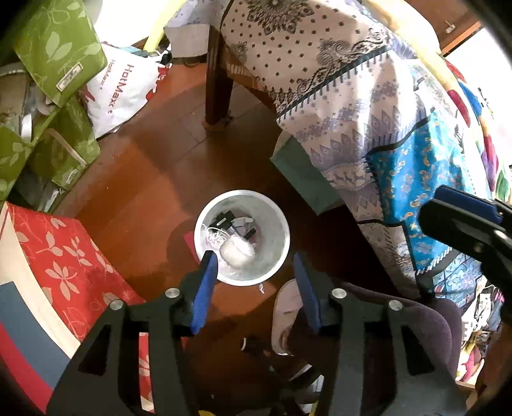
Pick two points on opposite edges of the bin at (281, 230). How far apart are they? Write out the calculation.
Real size ≈ 18.6 cm
Edge pixels: (211, 200), (274, 273)
Size in the image = √((274 - 211)² + (273 - 200)²) = 96 px
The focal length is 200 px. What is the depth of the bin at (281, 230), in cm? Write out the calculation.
Distance = focal length × real size / size in the image = 200 × 18.6 / 96 = 38.8 cm
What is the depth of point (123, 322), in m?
0.05
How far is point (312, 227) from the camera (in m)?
0.62
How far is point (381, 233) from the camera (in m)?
0.27
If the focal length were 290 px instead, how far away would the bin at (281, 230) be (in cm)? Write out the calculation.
Distance = focal length × real size / size in the image = 290 × 18.6 / 96 = 56.2 cm
